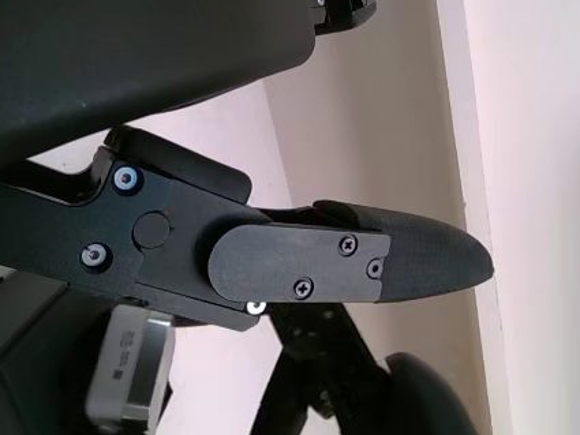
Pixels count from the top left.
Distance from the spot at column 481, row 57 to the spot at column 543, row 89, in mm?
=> 58
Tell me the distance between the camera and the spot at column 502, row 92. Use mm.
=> 437
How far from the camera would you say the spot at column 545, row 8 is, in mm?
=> 405
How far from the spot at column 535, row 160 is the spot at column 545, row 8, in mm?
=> 125
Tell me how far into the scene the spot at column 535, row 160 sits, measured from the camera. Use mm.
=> 461
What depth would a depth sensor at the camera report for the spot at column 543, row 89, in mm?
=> 433
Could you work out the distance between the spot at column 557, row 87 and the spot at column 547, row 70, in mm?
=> 17
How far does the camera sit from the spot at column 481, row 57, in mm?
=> 426
